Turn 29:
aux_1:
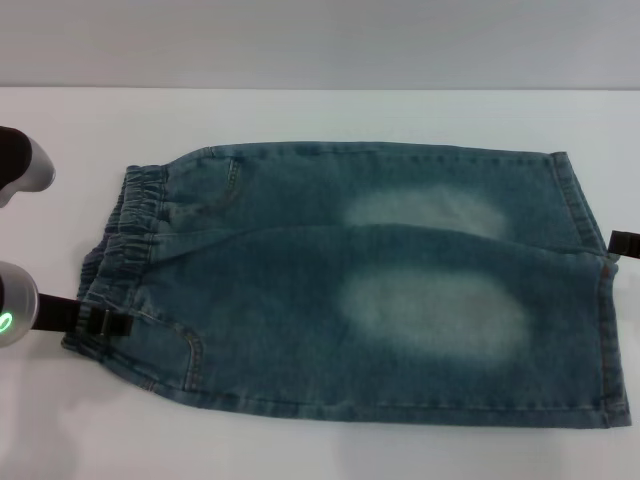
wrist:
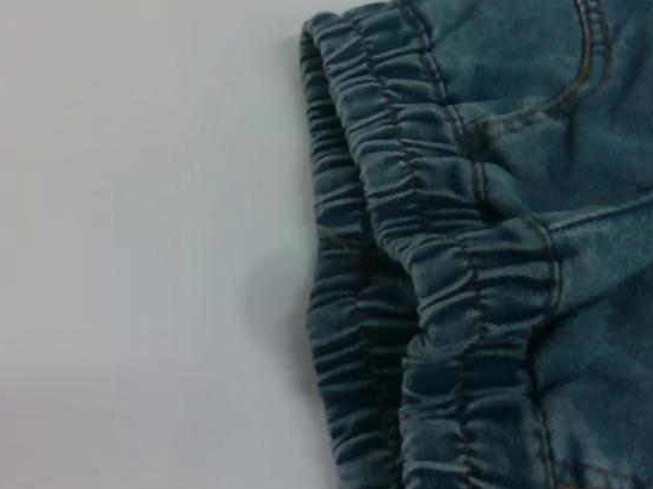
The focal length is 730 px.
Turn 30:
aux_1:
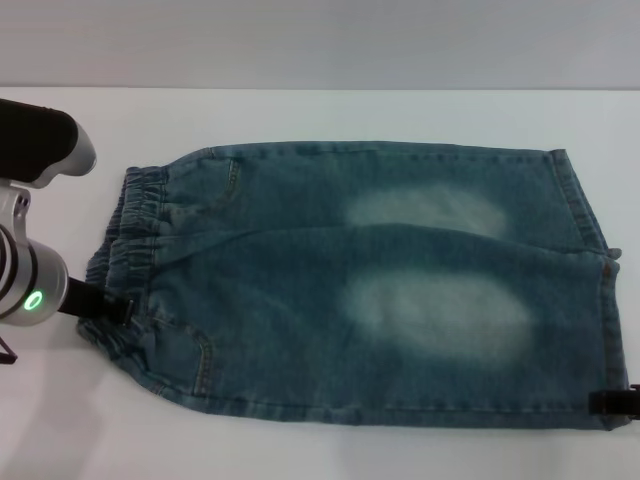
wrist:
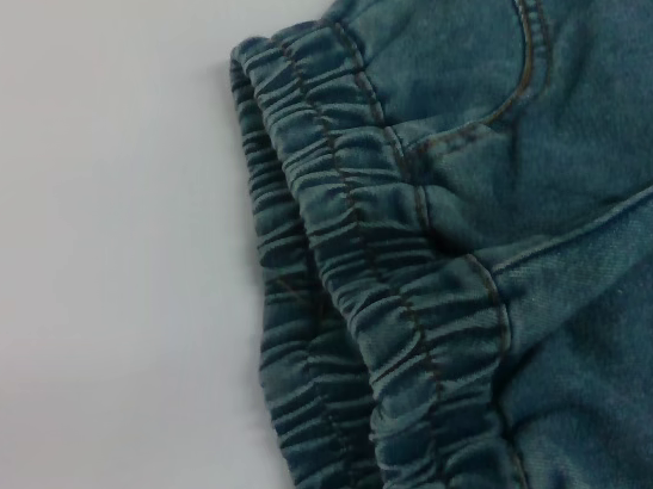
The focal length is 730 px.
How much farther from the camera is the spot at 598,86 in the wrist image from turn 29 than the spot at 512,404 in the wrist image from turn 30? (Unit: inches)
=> 2.2 inches.
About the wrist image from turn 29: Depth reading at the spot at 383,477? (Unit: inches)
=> Roughly 8.9 inches.
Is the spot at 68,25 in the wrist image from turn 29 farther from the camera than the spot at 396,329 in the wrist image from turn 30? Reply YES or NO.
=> YES.
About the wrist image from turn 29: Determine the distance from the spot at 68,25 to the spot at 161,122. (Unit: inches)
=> Roughly 2.6 inches.
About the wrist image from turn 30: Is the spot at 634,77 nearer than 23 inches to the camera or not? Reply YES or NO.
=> YES.
